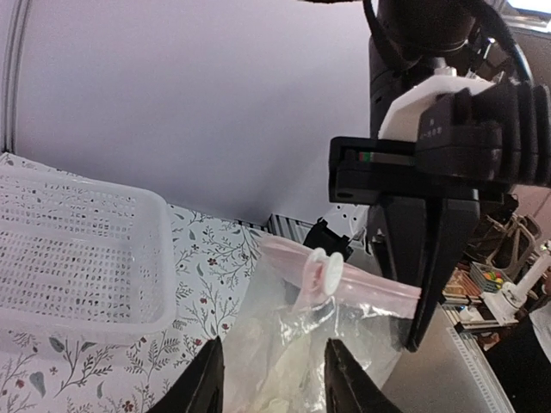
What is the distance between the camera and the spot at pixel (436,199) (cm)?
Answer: around 12.1 cm
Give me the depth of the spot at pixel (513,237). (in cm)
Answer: around 179.1 cm
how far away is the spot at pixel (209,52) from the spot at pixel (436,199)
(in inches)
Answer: around 21.9 in
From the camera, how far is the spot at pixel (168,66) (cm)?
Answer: around 53.6 cm
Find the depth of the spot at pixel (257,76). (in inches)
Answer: around 22.9 in
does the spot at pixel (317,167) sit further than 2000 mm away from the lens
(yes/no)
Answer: no
